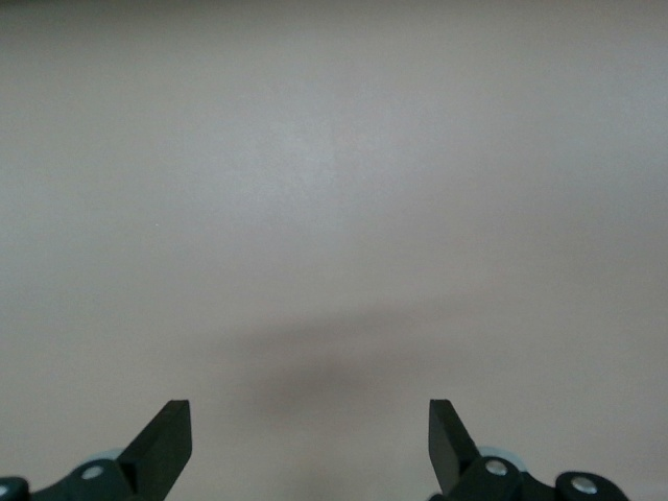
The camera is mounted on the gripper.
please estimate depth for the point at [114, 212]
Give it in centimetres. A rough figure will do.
approx. 56cm
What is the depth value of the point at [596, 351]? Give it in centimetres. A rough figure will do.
approx. 60cm
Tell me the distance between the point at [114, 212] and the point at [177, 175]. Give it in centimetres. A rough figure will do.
approx. 10cm
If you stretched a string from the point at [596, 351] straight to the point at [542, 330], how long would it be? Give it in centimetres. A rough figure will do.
approx. 9cm
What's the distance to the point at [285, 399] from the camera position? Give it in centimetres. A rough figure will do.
approx. 60cm
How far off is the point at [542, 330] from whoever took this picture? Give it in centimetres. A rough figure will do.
approx. 60cm
